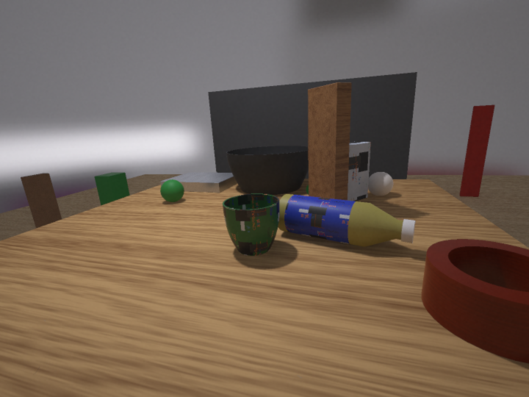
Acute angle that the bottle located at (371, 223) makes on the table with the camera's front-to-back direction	56°
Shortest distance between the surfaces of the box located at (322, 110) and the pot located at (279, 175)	8.9 centimeters
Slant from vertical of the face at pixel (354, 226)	14°
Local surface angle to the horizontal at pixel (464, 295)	90°
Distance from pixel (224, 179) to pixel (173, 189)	16.5 centimeters
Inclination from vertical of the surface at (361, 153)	0°
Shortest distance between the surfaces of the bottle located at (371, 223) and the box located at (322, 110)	6.4 centimeters
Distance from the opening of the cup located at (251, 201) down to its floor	7.0 centimeters
